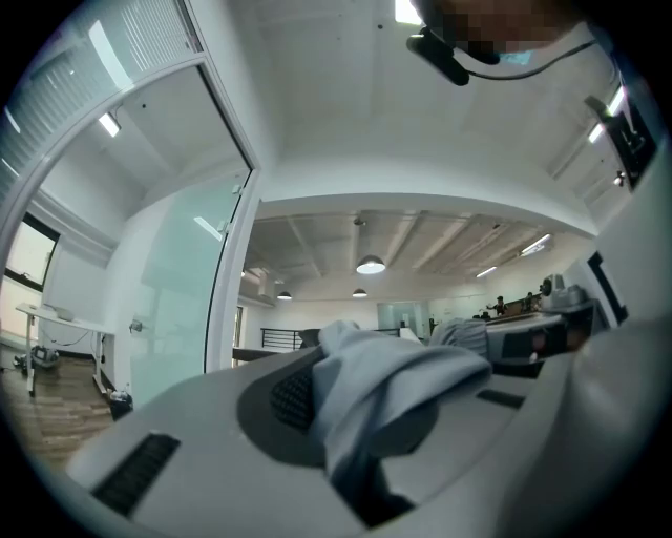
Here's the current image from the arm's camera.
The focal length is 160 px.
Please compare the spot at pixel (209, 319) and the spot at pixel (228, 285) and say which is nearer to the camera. the spot at pixel (209, 319)
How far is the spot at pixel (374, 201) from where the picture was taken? ~119 centimetres
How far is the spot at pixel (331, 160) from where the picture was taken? ~133 centimetres
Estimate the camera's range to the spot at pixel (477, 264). ~535 centimetres
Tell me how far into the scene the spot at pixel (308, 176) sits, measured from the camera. ~126 centimetres
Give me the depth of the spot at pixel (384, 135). ~140 centimetres
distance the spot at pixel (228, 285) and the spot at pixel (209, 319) ~22 centimetres
